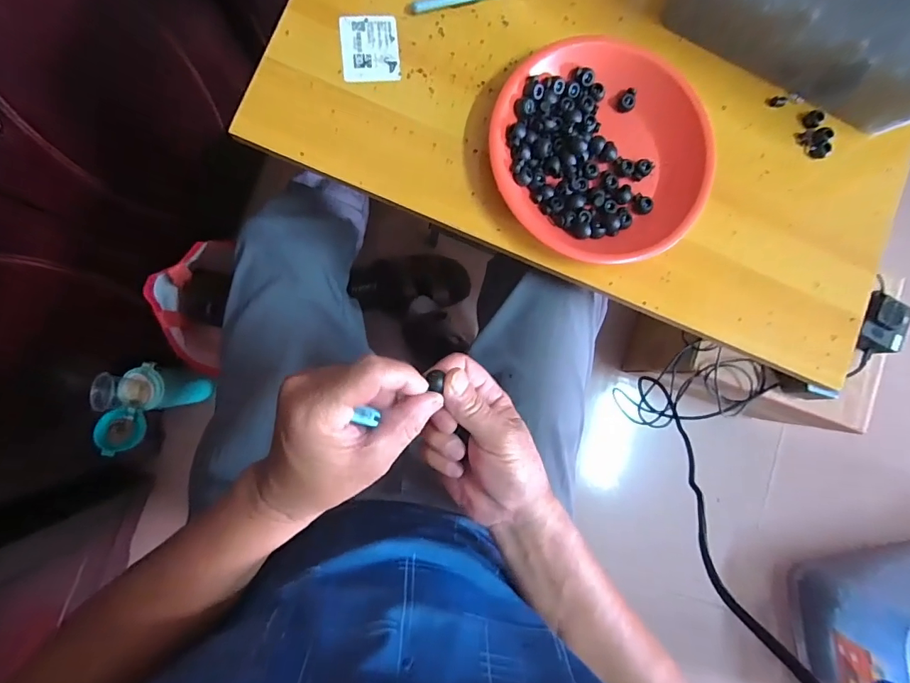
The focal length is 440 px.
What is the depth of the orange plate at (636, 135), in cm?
39.2
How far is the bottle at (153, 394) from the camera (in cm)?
66.7
